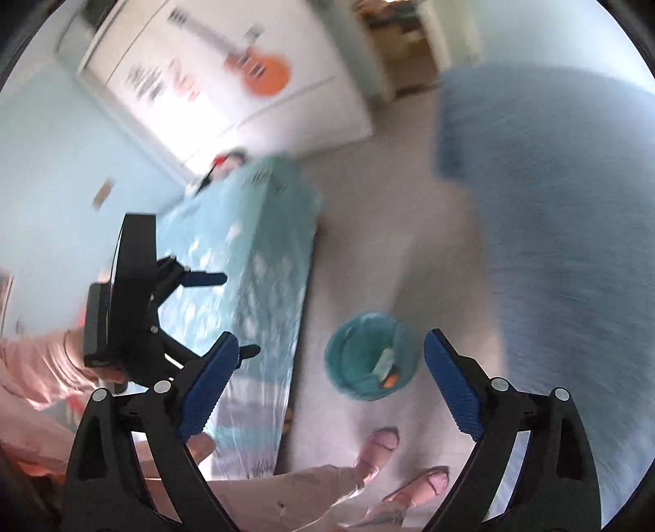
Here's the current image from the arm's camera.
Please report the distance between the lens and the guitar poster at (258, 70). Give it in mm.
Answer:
about 1152 mm
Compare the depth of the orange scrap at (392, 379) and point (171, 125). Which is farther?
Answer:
point (171, 125)
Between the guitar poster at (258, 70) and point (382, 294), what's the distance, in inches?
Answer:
about 60.1 in
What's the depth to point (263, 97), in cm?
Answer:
about 133.8 cm
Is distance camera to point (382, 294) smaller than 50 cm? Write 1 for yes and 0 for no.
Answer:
0
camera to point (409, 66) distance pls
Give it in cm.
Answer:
about 201.9 cm
